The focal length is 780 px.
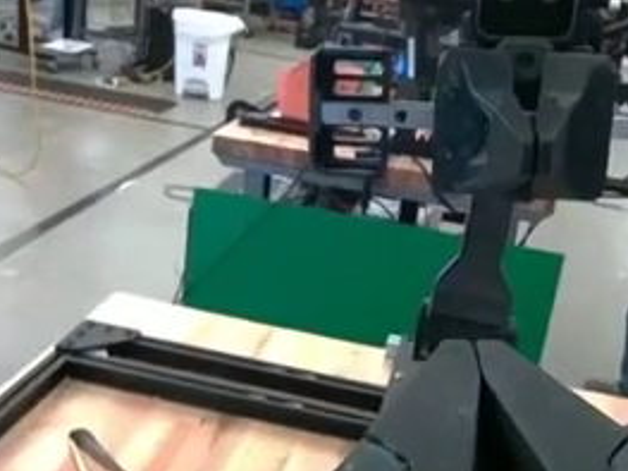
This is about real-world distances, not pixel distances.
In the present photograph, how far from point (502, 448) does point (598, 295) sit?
10.834ft

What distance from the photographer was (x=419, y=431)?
0.07m

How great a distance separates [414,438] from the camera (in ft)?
0.24

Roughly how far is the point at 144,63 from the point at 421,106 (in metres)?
5.49

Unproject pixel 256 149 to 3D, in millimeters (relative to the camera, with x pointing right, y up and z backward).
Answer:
(-123, 192, -1763)

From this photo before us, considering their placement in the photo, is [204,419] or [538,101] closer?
[538,101]

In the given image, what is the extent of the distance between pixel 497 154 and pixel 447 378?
0.761 ft

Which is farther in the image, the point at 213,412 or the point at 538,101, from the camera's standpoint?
the point at 213,412

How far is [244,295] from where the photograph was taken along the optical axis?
6.115 ft

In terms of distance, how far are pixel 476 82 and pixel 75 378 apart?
0.57 metres

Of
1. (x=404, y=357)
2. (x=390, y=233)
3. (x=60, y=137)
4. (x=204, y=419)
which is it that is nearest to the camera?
(x=204, y=419)

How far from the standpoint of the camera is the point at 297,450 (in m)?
0.69

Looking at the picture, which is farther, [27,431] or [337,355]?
[337,355]

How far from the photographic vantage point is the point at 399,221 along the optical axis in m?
1.70

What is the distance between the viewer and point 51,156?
421.9cm

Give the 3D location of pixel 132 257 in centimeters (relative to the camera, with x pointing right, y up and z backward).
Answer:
(-70.2, -8.6, -314.9)

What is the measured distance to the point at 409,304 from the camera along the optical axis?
67.43 inches

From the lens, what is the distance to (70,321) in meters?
2.63

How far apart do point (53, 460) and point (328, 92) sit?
44.1 centimetres

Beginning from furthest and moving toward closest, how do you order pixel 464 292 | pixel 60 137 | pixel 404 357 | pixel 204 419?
pixel 60 137, pixel 404 357, pixel 204 419, pixel 464 292

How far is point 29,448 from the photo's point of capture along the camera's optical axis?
2.172ft

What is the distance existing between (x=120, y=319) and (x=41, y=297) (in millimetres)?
2056

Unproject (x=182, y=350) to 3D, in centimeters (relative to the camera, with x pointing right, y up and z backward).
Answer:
(-13.0, -11.6, -80.2)
